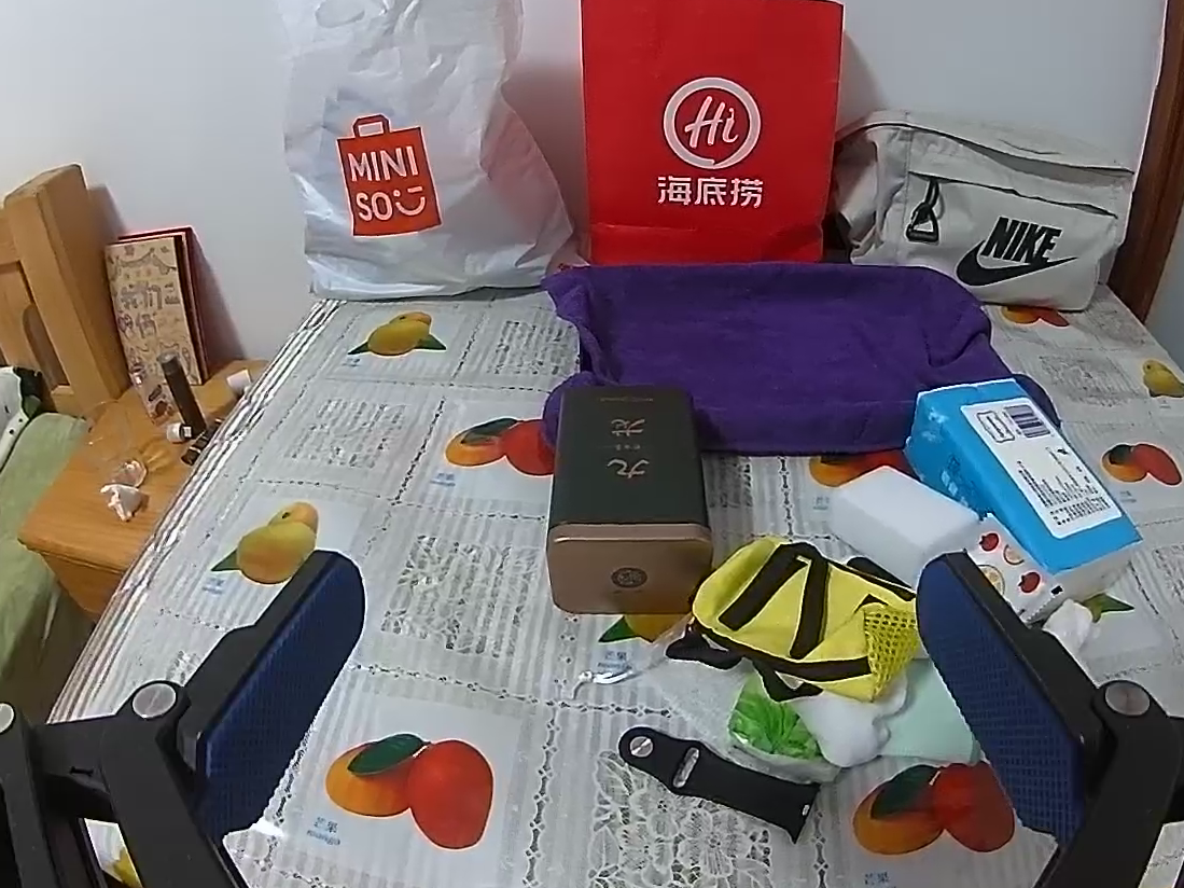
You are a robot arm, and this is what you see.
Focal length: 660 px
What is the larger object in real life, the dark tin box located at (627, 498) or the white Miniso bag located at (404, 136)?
The white Miniso bag.
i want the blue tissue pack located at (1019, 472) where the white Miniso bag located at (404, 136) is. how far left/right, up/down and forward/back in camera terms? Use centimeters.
Left 41.0 cm, up 24.5 cm, forward 13.8 cm.
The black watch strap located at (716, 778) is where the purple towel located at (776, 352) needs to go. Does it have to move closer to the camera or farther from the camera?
Closer.
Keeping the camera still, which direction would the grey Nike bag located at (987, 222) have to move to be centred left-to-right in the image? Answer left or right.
Left.
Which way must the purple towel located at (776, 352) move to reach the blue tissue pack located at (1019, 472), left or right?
Right.
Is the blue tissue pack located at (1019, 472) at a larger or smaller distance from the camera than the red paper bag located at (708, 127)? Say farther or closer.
Closer.
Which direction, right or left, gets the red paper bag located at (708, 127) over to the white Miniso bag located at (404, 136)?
Left.
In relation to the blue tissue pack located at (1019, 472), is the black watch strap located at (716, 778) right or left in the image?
Left.
